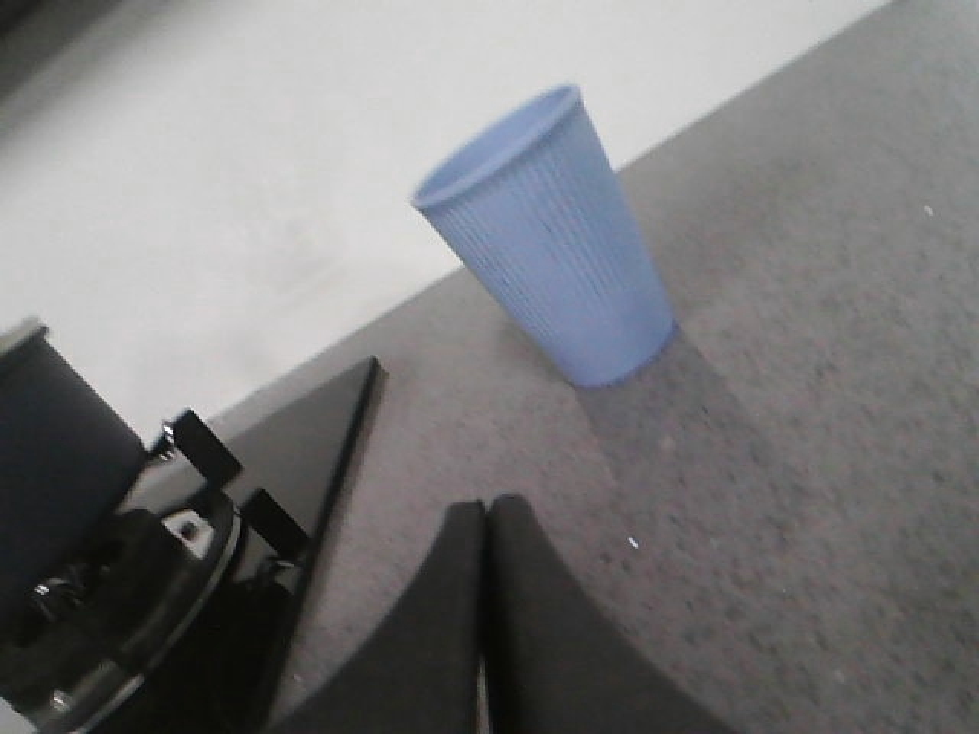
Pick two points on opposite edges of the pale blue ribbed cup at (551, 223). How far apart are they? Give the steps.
Real size ≈ 12.7 cm
Edge pixels: (485, 132), (650, 358)
Size in pixels = sqrt((650 - 485)^2 + (358 - 132)^2) = 280 px
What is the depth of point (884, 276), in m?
0.28
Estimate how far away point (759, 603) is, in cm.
19.7
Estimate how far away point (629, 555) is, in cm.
23.9
